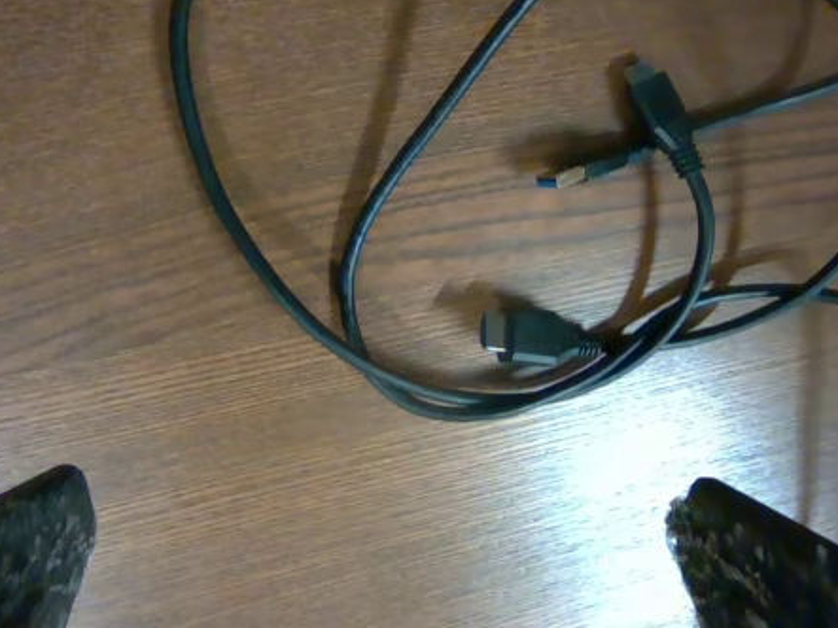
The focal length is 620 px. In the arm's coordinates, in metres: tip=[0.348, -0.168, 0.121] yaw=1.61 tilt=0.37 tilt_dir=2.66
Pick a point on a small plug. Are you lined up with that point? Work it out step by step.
Small plug: pixel (530, 335)
Where the gripper would land: (328, 337)
Offset right in the image ~ 0.072 m
Offset up in the image ~ -0.001 m
Image right, in the arm's axes = (cos(yaw), sin(yaw)) = (cos(1.61), sin(1.61)) = (-0.039, 0.999)
Image up, in the arm's axes = (-sin(yaw), cos(yaw)) = (-0.999, -0.039)
Move = offset right * image right + offset up * image up = 0.072 * (-0.039, 0.999) + (-0.001) * (-0.999, -0.039) = (-0.002, 0.072) m
Target = tip + move = (0.348, -0.168) + (-0.002, 0.072) = (0.346, -0.096) m
Distance to move = sqrt((-0.002)**2 + 0.072**2) = 0.072 m
Lined up (within 0.02 m)? 0.072 >= 0.02, so no
